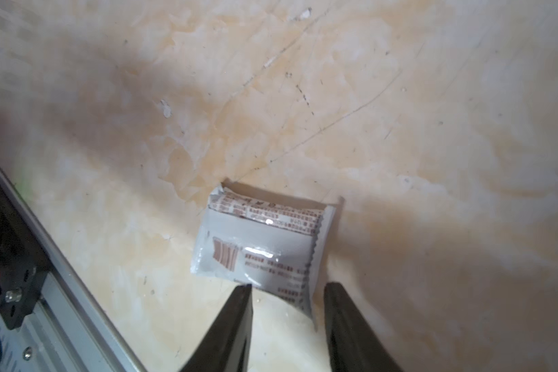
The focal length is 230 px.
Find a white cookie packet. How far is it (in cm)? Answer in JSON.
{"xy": [261, 241], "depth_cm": 11.6}
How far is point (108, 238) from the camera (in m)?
0.190
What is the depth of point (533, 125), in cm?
9.5
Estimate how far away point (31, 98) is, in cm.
26.2
